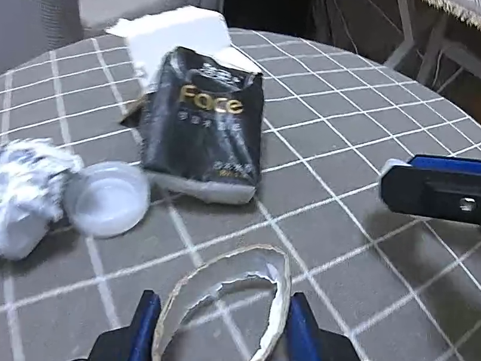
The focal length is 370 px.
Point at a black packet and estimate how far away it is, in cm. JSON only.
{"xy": [200, 124], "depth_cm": 16.8}
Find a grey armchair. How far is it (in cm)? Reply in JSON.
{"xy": [24, 8], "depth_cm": 65.0}
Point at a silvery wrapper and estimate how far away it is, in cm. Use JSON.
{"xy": [5, 204], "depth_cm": 12.2}
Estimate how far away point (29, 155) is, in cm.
13.8
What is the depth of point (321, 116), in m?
0.24
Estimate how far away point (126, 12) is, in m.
0.86
